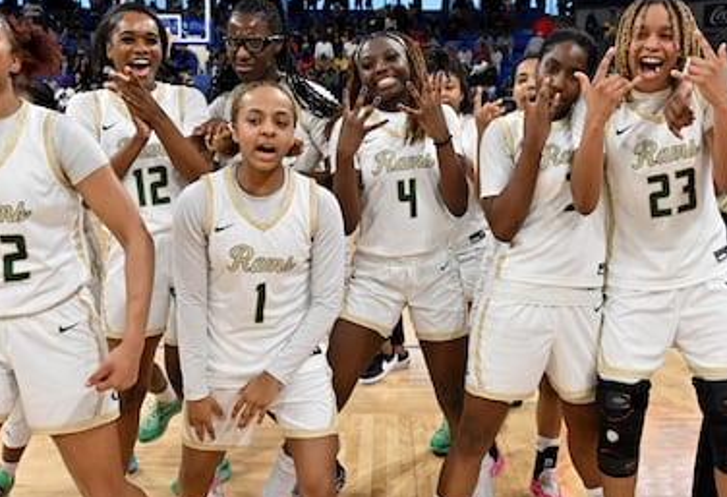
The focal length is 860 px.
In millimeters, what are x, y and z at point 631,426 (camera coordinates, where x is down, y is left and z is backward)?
(536, -807, -2557)

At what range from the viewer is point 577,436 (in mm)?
2754

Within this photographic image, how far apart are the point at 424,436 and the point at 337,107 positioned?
5.65 feet

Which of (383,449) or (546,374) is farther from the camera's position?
(383,449)

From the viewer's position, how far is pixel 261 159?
248cm

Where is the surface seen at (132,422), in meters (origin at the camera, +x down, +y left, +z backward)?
(0.63, 0.83, -3.09)

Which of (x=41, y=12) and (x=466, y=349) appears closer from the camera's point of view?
(x=466, y=349)

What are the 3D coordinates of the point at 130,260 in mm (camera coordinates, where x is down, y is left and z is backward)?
(30, 607, -2242)

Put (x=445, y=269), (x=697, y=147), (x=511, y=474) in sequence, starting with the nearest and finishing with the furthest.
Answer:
(x=697, y=147) → (x=445, y=269) → (x=511, y=474)

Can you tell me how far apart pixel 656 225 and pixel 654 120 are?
1.00 ft

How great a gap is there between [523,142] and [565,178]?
185 millimetres

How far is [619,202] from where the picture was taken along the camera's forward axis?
8.35 ft

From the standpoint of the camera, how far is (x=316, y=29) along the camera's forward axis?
22877 millimetres

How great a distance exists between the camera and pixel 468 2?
980 inches

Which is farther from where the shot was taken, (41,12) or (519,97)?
(41,12)

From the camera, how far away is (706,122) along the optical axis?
2489 mm

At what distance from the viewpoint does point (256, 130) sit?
247 centimetres

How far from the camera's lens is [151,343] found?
3.06 meters

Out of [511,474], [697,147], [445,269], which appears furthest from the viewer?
[511,474]

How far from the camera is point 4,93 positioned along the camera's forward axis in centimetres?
222

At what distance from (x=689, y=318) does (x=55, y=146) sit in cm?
185

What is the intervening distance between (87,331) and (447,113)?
1503mm

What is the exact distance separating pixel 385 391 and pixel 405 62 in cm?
244
